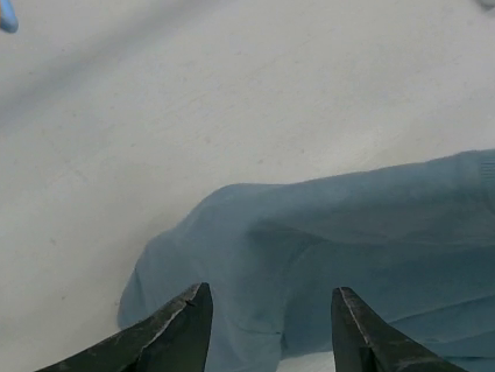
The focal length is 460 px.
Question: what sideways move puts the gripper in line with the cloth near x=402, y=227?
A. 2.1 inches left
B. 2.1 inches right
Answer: B

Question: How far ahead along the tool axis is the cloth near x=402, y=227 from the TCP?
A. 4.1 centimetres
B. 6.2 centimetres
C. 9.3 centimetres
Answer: A

